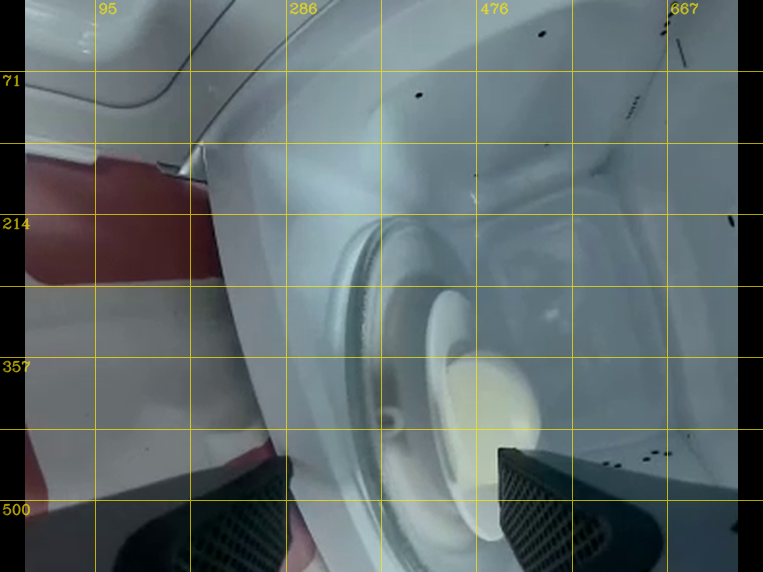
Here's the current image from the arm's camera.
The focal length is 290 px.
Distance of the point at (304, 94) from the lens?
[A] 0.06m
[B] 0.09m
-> B
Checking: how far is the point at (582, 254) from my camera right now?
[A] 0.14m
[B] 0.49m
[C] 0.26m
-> C
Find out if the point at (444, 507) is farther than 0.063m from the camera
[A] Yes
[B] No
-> A
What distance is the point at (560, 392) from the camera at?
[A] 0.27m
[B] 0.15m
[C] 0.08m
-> A
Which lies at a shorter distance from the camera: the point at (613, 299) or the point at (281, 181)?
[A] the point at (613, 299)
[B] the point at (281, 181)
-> B
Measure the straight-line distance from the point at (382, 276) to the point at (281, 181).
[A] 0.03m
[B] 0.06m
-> B
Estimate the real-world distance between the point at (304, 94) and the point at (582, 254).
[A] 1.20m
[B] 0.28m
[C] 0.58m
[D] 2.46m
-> B
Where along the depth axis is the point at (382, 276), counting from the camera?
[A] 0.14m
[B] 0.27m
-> A
